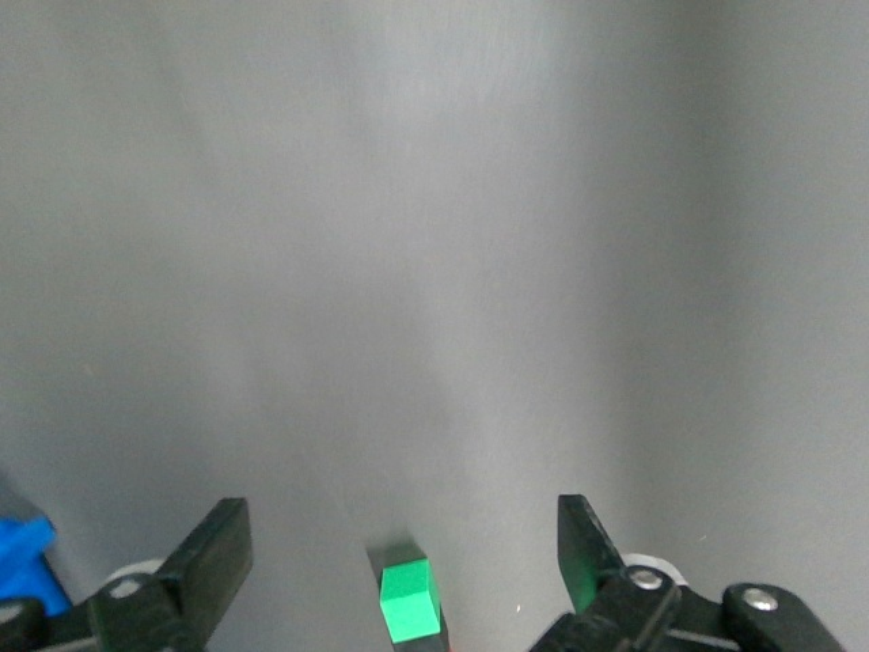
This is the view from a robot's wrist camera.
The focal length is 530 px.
### If we only count the gripper's forward direction, how far is the green block at pixel (409, 590) from the fingertips?
18.9 cm

### My hand camera: how far up or down to the green block at pixel (409, 590) from my aim?
13.5 cm down

